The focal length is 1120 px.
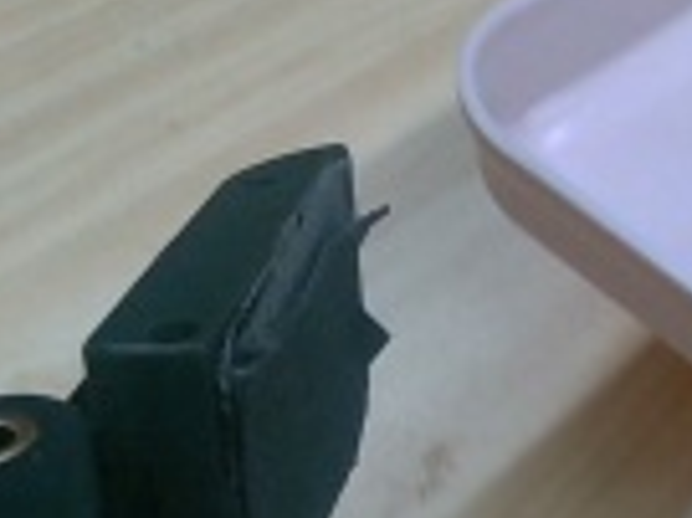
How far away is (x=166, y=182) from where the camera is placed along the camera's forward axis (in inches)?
11.71

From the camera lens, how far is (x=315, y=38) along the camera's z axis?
0.33 m

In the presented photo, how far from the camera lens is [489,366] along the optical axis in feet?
0.88

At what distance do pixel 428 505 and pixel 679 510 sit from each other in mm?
58

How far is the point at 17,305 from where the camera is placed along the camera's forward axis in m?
0.28

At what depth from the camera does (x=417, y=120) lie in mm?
310

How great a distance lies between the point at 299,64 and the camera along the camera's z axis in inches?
12.63

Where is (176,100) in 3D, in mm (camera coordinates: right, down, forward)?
(-43, -42, 312)

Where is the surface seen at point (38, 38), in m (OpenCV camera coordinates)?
(-0.080, -0.059, 0.323)

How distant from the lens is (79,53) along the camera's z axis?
0.32 meters

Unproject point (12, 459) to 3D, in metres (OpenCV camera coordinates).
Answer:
(-0.020, 0.012, 0.075)

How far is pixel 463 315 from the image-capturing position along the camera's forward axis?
276 millimetres

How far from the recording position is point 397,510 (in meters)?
0.25
